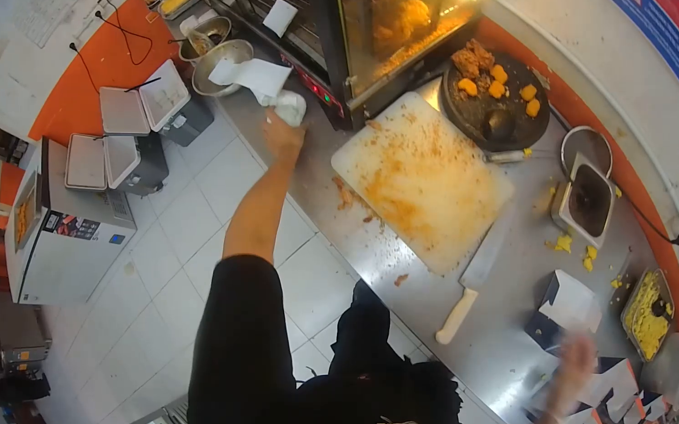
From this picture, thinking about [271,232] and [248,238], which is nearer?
[248,238]

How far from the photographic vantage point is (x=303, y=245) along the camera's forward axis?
1408mm

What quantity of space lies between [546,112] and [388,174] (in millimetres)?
456

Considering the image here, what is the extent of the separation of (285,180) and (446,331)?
446 mm

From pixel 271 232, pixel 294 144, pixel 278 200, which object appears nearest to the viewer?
pixel 271 232

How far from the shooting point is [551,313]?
0.444 metres

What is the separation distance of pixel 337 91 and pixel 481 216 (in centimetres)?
39.5

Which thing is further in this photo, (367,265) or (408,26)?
(367,265)

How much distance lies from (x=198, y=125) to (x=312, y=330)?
1.359 meters

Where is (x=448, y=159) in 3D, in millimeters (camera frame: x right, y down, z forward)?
(240, -115, 578)

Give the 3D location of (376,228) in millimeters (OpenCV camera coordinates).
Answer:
(77, 35, 587)

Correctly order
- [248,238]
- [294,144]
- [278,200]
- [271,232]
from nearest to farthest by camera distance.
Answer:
1. [248,238]
2. [271,232]
3. [278,200]
4. [294,144]

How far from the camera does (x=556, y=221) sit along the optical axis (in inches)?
20.91

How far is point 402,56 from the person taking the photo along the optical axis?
1.644ft

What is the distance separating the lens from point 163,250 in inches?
57.17

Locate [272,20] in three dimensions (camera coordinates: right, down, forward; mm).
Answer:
(-168, -455, 543)

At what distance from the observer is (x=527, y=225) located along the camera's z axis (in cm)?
53.7

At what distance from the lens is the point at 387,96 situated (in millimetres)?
595

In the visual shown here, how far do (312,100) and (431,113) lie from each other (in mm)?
294

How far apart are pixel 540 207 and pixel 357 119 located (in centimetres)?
48.2

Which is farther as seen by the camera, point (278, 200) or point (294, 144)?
point (294, 144)

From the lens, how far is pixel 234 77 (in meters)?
0.649

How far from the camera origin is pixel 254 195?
0.414m
